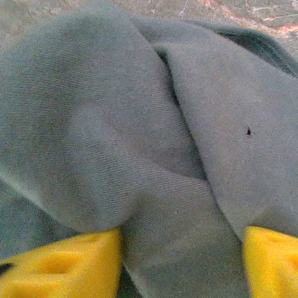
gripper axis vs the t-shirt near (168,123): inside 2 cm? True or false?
False.
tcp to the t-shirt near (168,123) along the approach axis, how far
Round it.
Around 2 cm.
